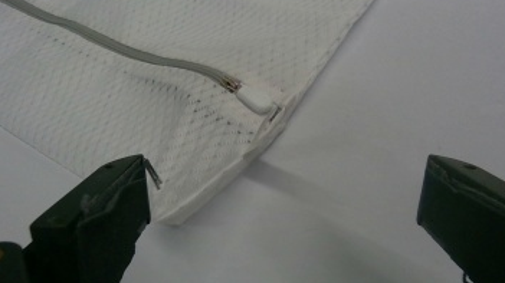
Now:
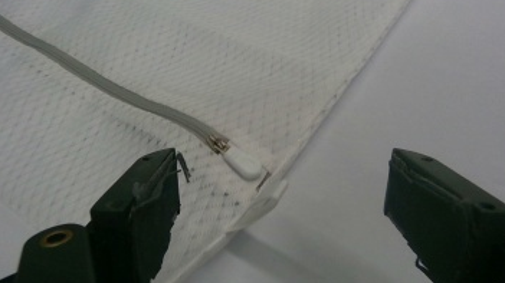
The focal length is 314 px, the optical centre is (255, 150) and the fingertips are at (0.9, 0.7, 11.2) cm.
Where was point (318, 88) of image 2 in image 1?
[321, 33]
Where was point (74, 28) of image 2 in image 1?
[91, 3]
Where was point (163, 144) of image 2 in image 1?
[180, 90]
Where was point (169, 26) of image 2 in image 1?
out of view
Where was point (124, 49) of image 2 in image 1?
[139, 17]
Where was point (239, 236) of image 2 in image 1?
[254, 163]
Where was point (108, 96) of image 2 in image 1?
[127, 59]
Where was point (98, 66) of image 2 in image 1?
[116, 35]
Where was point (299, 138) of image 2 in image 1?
[307, 77]
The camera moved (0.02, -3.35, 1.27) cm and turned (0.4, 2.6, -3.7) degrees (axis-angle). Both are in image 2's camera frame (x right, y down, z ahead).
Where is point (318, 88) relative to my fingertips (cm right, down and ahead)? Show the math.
Match in image 1: (321, 33)
Lens distortion: small
With the camera's turn undone = (321, 33) rotated by (-0.4, -2.6, 3.7) degrees = (313, 41)
Shift in y = 41 - 88 = -47 px
Pixels from centre = 41 - 150 = -109 px
Depth = (focal length · move down - pixels from centre · move ahead) / shift = (314 · (-3.35) - (-109) · 1.27) / (-47) = (-1051.9 - (-138.43)) / (-47) = -913.47 / (-47) = 19.4 cm
Right of the camera = (x - centre x) · depth / focal length = (318 - 255) · 19.4 / 314 = 3.9 cm
Down from the camera = (y - centre y) · depth / focal length = (88 - 150) · 19.4 / 314 = -3.8 cm
Offset = (right, down, depth) - fingertips = (3.9, -3.8, 19.4) - (0.9, 0.7, 11.2) = (3.0, -4.5, 8.2) cm
Is that point where the fingertips would close? no
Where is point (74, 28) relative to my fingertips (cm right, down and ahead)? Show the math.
Match in image 1: (91, 3)
Lens distortion: small
With the camera's turn undone = (91, 3) rotated by (-0.4, -2.6, 3.7) degrees = (83, -9)
Shift in y = -9 - 28 = -37 px
Pixels from centre = -9 - 150 = -159 px
Depth = (focal length · move down - pixels from centre · move ahead) / shift = (314 · (-3.35) - (-159) · 1.27) / (-37) = (-1051.9 - (-201.93)) / (-37) = -849.97 / (-37) = 23.0 cm
Right of the camera ≈ -13.5 cm
Down from the camera ≈ -9.0 cm
Offset = (right, down, depth) - fingertips = (-13.5, -9.0, 23.0) - (0.9, 0.7, 11.2) = (-14.4, -9.7, 11.8) cm
Is that point where the fingertips would close? no
